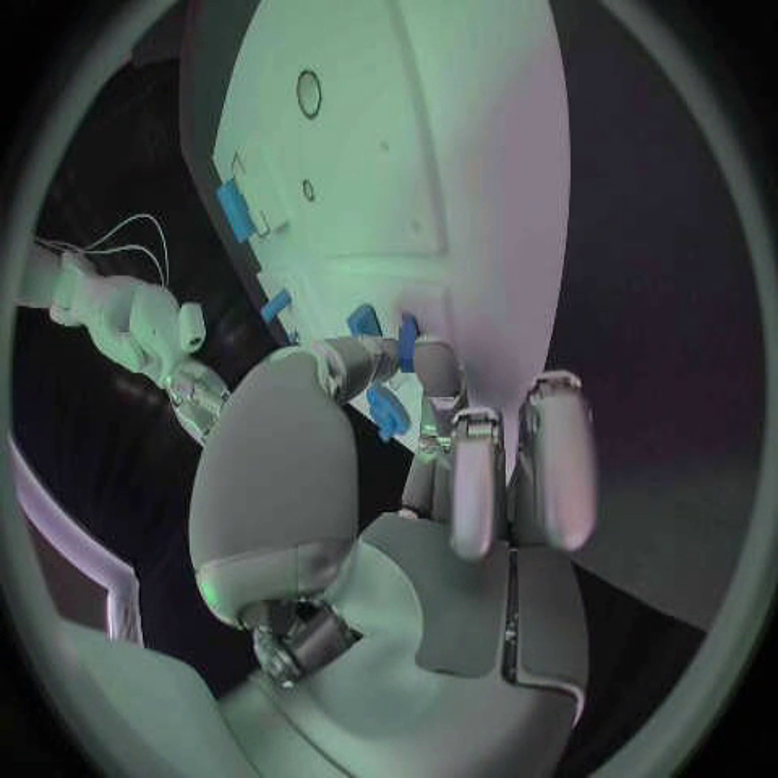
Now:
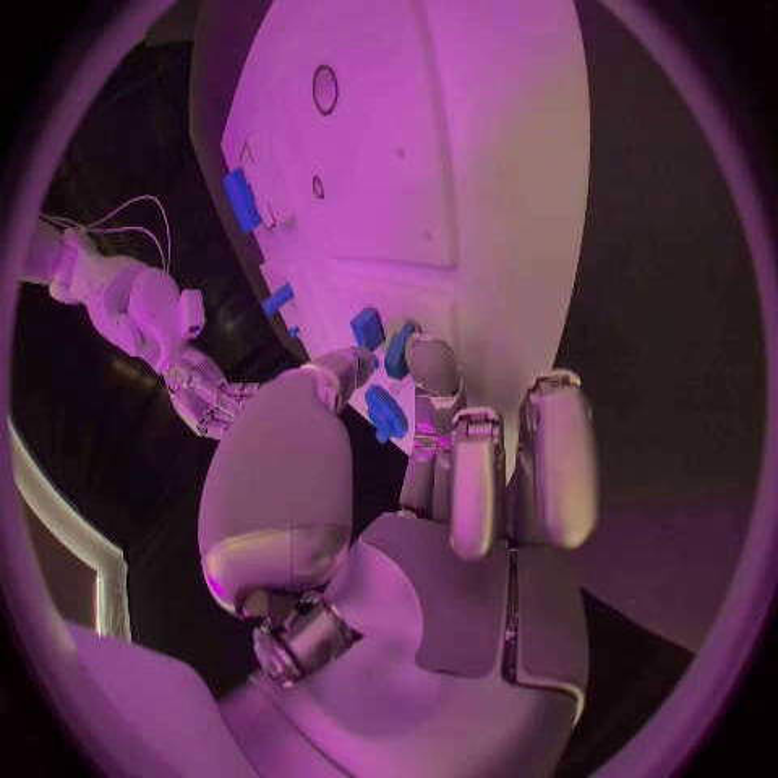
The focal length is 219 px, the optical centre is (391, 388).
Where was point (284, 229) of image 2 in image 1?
[278, 235]
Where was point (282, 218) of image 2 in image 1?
[275, 224]
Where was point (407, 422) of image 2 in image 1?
[409, 418]
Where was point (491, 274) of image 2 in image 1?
[481, 257]
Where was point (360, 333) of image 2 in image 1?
[357, 330]
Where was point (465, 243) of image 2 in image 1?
[454, 229]
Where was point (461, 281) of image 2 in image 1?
[452, 268]
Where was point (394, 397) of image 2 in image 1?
[395, 393]
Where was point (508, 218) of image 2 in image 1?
[493, 199]
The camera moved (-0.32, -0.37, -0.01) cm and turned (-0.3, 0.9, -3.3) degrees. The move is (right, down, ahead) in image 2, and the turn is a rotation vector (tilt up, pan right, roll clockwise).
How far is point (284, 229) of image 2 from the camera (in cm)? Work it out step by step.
Match in image 1: (278, 235)
Lens distortion: too large to triangulate
Estimated depth ≈ 18.9 cm
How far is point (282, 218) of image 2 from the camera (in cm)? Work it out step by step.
Match in image 1: (275, 224)
Lens distortion: too large to triangulate
Estimated depth ≈ 15.4 cm
